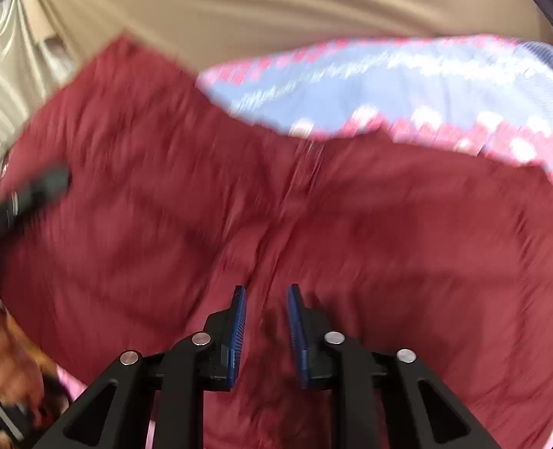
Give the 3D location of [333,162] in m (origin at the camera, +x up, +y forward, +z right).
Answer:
(0.070, 0.255, 0.065)

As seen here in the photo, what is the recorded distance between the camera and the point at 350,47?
1.224ft

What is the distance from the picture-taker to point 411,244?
17.1 cm

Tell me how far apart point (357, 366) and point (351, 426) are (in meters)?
0.023

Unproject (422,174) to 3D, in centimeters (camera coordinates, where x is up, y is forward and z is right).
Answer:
(5.1, 19.8, 14.6)

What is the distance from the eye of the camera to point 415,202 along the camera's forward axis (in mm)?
188

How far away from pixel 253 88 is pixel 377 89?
302 millimetres

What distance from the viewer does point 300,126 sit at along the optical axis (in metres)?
0.359

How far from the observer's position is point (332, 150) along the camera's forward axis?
10.57 inches

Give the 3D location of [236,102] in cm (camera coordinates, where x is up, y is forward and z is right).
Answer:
(28.7, 49.5, -9.1)

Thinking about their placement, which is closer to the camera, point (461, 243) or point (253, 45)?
point (461, 243)

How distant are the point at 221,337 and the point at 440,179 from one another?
0.228m

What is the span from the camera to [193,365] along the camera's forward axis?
2.38 inches

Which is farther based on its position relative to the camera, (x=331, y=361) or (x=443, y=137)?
(x=443, y=137)

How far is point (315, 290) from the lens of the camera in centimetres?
18.6

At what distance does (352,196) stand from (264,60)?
18.75 inches

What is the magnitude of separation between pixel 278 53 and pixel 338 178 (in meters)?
0.440

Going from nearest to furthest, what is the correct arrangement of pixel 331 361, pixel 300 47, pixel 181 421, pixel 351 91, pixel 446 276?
pixel 181 421
pixel 331 361
pixel 446 276
pixel 351 91
pixel 300 47

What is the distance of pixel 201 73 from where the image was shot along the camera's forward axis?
55.2 centimetres

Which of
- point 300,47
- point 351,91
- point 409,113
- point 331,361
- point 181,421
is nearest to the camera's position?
point 181,421

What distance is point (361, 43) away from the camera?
36.6cm

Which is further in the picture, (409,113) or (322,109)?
(322,109)
